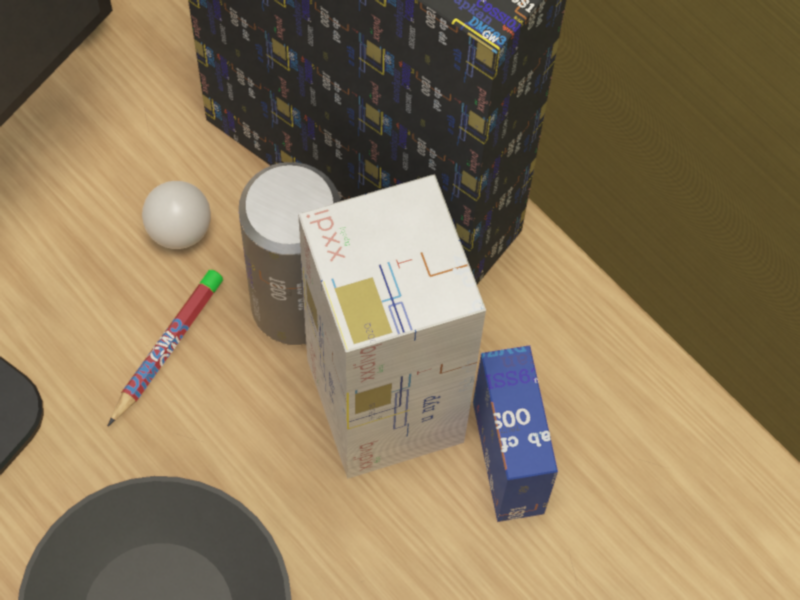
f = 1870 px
**Question:** Distance of the pencil at (167, 342) from the lens?
1) 2389 millimeters
2) 1065 millimeters
3) 1595 millimeters
**Answer:** 2

**Question:** i need the depth for point (295, 571)
1) 1578 millimeters
2) 1024 millimeters
**Answer:** 2

**Question:** Is the box at (390, 323) further away from the camera than the ball at (176, 214)?
1) No
2) Yes
**Answer:** 1

